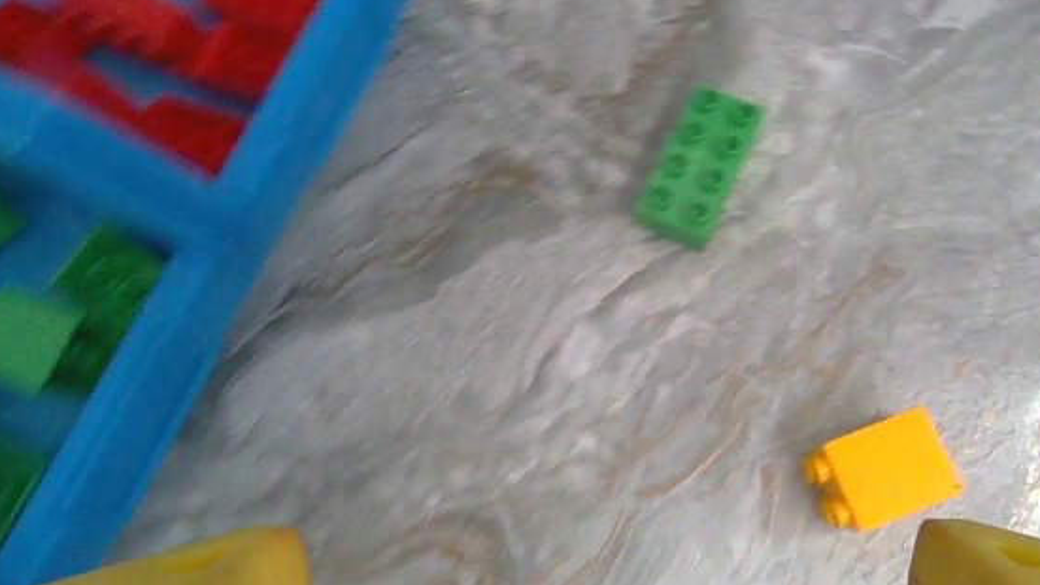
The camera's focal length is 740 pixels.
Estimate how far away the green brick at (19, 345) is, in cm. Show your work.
Actual span ≈ 3.4 cm
Opposite edges: (5, 383), (38, 299)
Span in pixels = √((38 − 5)² + (383 − 299)²) = 90 px
Distance from the camera = focal length × actual span ÷ span in pixels = 740 × 3.4 ÷ 90 = 28.0 cm
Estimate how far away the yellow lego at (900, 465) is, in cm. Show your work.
Actual span ≈ 4.5 cm
Opposite edges: (821, 497), (944, 448)
Span in pixels = √((944 − 821)² + (497 − 448)²) = 132 px
Distance from the camera = focal length × actual span ÷ span in pixels = 740 × 4.5 ÷ 132 = 25.2 cm
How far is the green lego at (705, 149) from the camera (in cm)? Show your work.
Actual span ≈ 6.5 cm
Opposite edges: (667, 237), (729, 95)
Span in pixels = √((729 − 667)² + (237 − 95)²) = 155 px
Distance from the camera = focal length × actual span ÷ span in pixels = 740 × 6.5 ÷ 155 = 31.0 cm
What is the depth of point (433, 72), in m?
0.345
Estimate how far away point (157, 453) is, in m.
0.277
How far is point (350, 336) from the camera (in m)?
0.312
